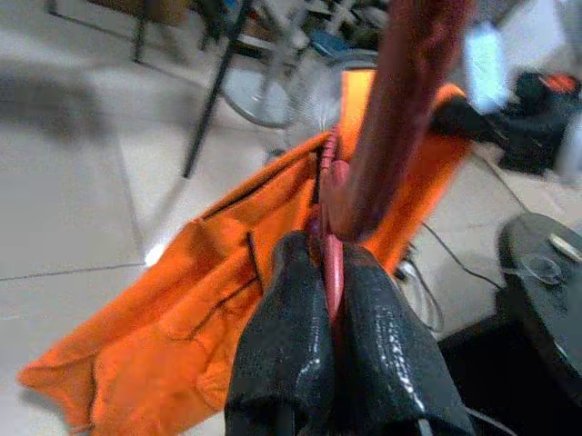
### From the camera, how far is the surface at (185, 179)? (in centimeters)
108

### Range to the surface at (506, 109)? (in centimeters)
22

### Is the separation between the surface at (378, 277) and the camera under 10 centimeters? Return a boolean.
True

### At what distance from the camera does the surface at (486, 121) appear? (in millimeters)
224

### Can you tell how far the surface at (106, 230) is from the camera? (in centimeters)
89

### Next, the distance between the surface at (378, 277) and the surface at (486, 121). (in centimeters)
20

